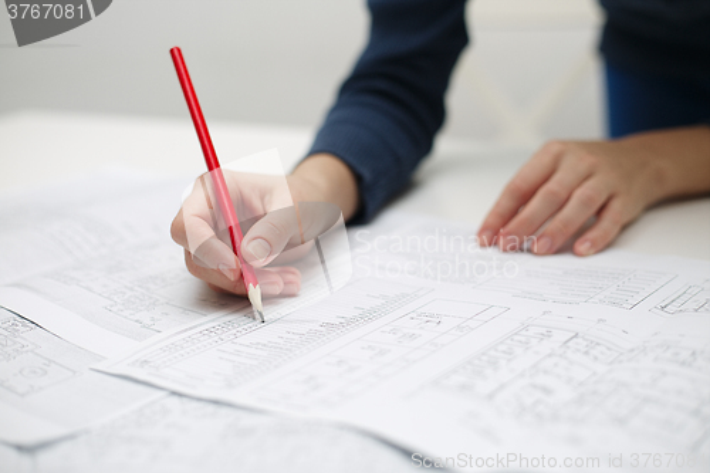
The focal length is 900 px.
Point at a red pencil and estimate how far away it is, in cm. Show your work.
Location: (219, 181)
Edges: (176, 47), (261, 320)
Apparent size = sqrt((261 - 176)**2 + (320 - 47)**2) = 286 px
Actual size ~ 16.8 cm
Depth = focal length * actual size / apparent size = 900 * 16.8 / 286 = 52.9 cm
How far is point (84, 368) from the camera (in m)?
0.481
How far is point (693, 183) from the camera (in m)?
0.691
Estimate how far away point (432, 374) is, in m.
0.454
